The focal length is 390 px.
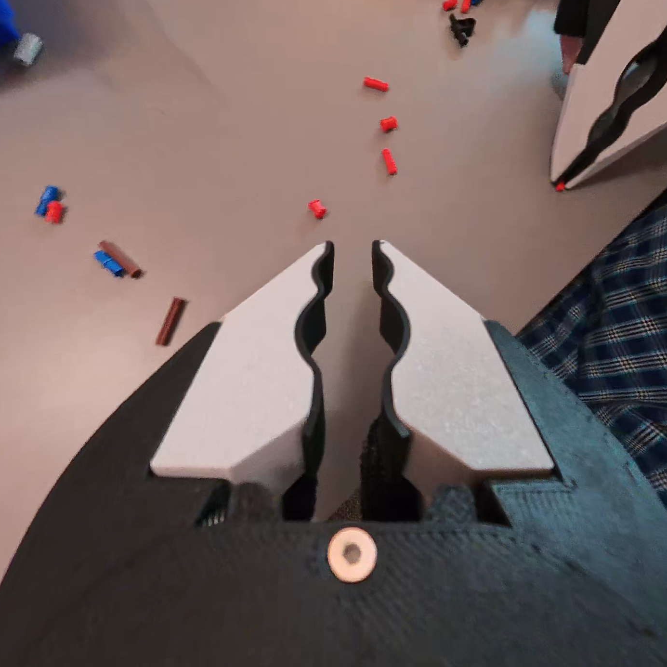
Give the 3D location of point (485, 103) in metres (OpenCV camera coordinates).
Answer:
(0.099, -0.151, 0.230)

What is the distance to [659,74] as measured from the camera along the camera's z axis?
17.6 centimetres

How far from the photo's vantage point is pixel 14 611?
2.16 inches

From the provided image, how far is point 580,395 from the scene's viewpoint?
247 millimetres

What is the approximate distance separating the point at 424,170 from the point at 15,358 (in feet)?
0.739

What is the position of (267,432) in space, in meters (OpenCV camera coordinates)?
(-0.011, 0.017, 0.072)

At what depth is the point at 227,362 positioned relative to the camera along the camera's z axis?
0.282 ft

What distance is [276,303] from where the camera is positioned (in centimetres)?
10.1

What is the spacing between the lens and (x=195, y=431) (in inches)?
2.87

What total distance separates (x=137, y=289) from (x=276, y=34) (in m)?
0.177

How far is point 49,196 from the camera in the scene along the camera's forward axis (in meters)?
0.190

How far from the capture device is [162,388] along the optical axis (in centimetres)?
8.1

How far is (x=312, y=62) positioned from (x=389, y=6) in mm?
76

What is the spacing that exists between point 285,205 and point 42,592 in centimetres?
18.3

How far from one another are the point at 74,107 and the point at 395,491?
0.257 m

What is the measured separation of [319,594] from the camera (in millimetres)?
50

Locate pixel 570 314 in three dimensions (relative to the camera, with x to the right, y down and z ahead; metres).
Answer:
(0.160, -0.014, 0.252)
